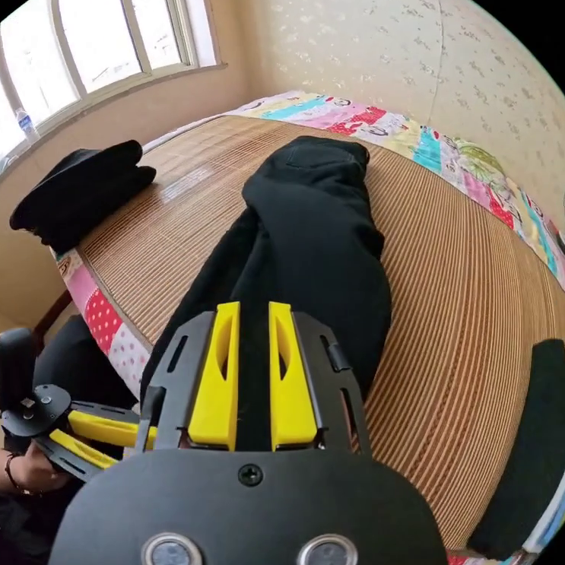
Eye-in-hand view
Prompt: distance camera the spot at (395, 294)
I need it in mm.
Response: 300

Prompt: depth of the spot at (415, 378)
I need it in mm.
Response: 231

Prompt: which one is more distant the spot at (309, 225) or the spot at (168, 185)
Response: spot at (168, 185)

Prompt: Estimate depth: the spot at (394, 271). I need it in mm.
Response: 326

Prompt: For this photo, is the spot at (217, 211) or the spot at (191, 301) closer to the camera?
Response: spot at (191, 301)

